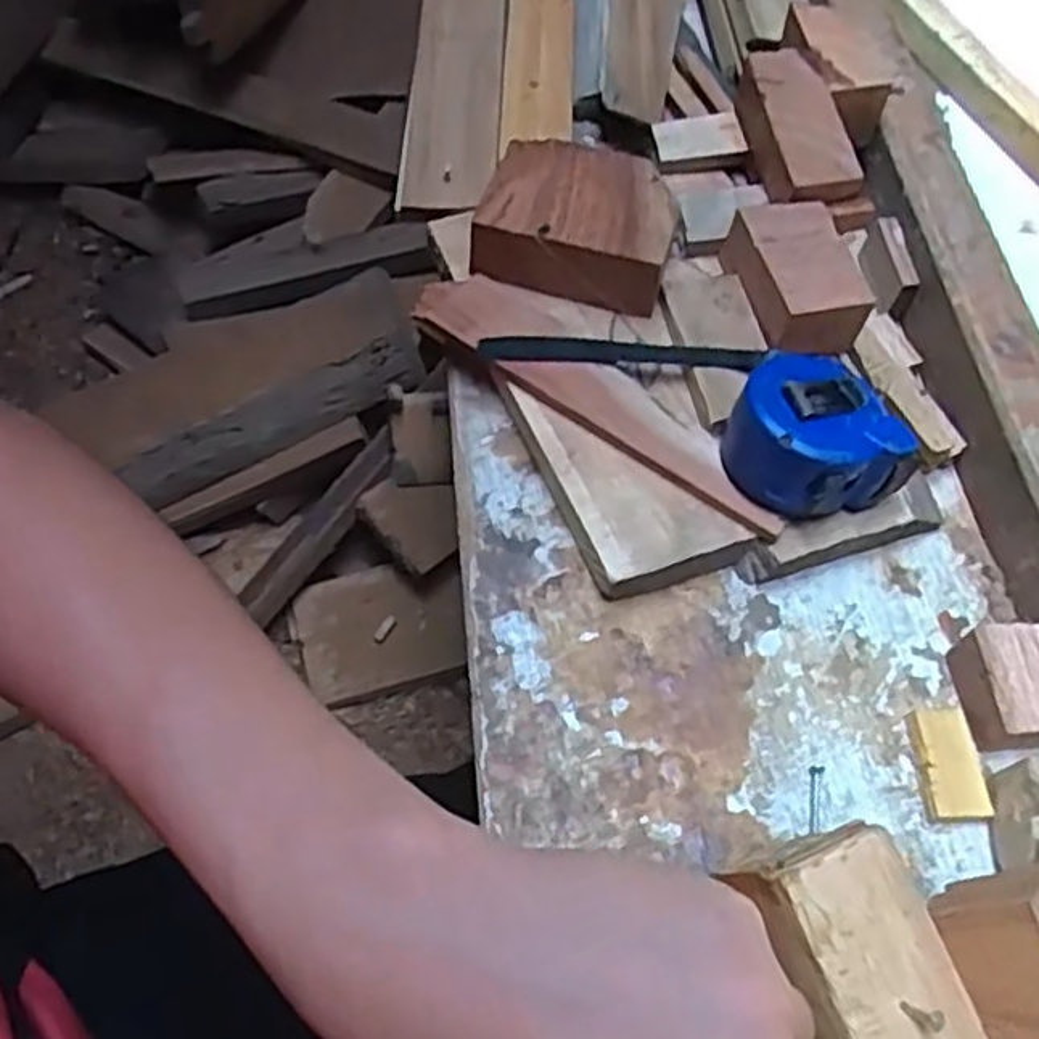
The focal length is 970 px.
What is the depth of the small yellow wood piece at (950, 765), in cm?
38.0
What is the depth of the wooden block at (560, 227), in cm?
46.7
